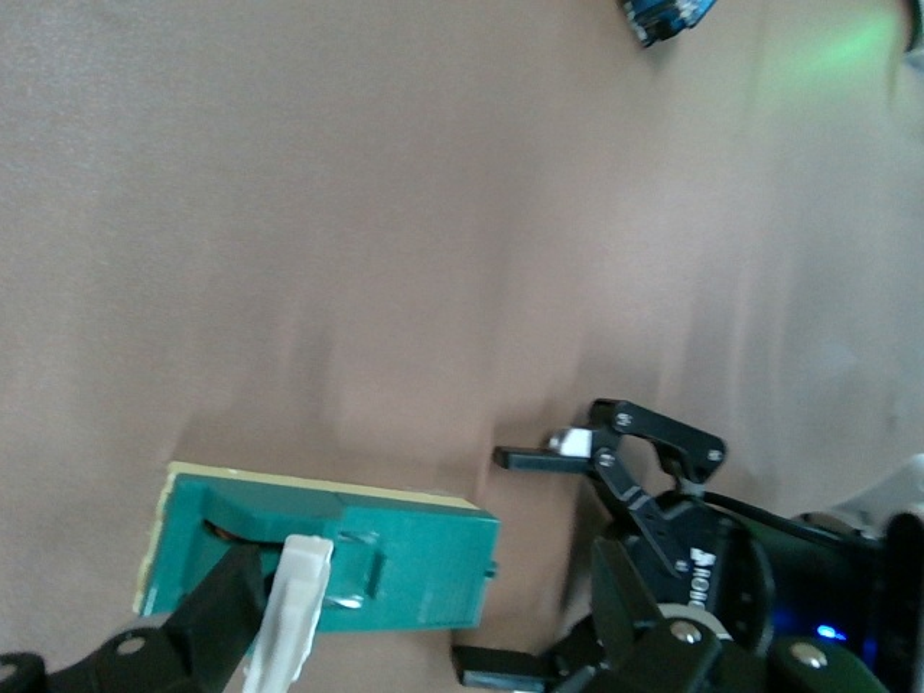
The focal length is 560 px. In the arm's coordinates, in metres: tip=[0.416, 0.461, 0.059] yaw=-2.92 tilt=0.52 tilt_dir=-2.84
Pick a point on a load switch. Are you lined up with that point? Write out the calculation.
Load switch: at (376, 563)
Spot straight below the gripper: (390, 520)
Offset right in the picture ≈ -0.006 m
Offset up in the picture ≈ -0.013 m
Picture right, in the arm's axes = (cos(yaw), sin(yaw)) = (cos(-2.92), sin(-2.92)) = (-0.976, -0.220)
Picture up, in the arm's axes = (-sin(yaw), cos(yaw)) = (0.220, -0.976)
Move = offset right * picture right + offset up * picture up = -0.006 * (-0.976, -0.220) + (-0.013) * (0.220, -0.976) = (0.003, 0.014) m
New position = tip + move = (0.416, 0.461) + (0.003, 0.014) = (0.419, 0.475) m
Distance to move = sqrt(0.003^2 + 0.014^2) = 0.014 m
Lined up (within 0.02 m)? 0.014 < 0.02, so yes
